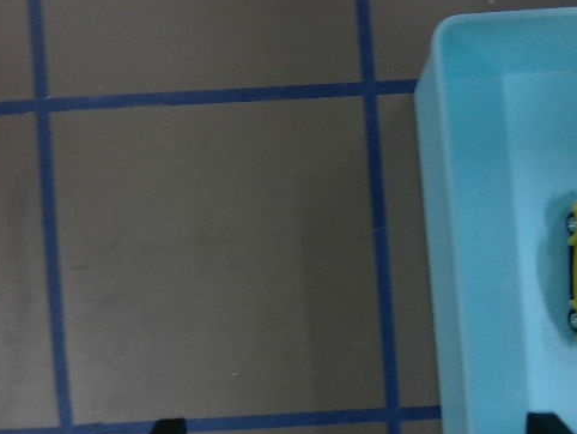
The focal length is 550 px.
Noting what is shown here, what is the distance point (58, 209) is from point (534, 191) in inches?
13.70

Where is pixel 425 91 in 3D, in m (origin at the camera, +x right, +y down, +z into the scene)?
(0.088, -0.080, 0.351)

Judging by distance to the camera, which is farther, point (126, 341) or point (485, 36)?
point (126, 341)

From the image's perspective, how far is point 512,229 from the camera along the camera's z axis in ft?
1.304

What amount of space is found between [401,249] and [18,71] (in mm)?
308

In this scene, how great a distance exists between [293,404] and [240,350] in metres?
0.056

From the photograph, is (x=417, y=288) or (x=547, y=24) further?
(x=417, y=288)

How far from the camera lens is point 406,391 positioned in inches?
15.83

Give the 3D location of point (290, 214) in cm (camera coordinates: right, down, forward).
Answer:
(0.1, -0.2, 40.5)

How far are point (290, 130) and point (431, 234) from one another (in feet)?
0.414

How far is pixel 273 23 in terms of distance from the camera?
406 mm

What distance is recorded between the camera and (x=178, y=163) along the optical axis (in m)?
0.408

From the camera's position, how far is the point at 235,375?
407mm

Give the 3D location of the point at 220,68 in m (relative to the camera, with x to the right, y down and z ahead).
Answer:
(-0.049, -0.108, 0.407)

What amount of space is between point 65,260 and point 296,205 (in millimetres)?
173

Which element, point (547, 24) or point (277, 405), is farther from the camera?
point (277, 405)

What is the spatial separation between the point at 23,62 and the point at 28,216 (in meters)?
0.111

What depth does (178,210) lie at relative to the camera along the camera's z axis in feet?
1.339

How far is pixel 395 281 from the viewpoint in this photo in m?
0.403

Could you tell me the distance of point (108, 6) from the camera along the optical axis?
0.410m

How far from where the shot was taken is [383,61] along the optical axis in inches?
15.86
